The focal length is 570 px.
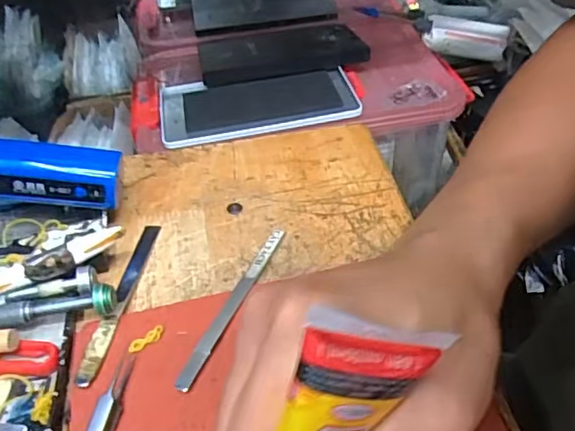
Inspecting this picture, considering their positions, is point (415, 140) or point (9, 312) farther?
point (415, 140)

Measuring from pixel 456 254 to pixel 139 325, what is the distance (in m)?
0.187

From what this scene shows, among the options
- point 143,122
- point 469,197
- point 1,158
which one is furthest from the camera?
point 143,122

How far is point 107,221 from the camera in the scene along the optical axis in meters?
0.391

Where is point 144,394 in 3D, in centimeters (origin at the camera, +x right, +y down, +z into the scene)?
(-7.2, 9.1, 29.0)

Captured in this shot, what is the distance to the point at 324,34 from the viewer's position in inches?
24.03

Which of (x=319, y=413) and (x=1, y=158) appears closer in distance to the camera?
(x=319, y=413)

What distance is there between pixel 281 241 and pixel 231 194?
6.2 centimetres

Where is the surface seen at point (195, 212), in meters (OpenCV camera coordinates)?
(-0.065, -0.002, 0.402)

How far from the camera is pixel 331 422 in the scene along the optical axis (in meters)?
0.161

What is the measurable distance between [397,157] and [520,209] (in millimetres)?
325

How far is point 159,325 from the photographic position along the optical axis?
0.321 meters

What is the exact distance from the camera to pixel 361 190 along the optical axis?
0.410m

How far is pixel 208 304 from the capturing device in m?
0.333

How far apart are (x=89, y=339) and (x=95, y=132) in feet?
1.233

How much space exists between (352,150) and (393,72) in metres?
0.184

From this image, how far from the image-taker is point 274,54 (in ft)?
1.887

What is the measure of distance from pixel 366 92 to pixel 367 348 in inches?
17.33

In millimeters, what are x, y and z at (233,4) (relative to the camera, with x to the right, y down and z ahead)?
(-64, -250, 676)

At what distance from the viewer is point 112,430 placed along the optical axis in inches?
10.95

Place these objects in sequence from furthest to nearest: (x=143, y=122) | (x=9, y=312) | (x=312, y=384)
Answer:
(x=143, y=122)
(x=9, y=312)
(x=312, y=384)

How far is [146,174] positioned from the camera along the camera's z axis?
0.435 metres

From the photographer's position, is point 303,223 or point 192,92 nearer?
point 303,223
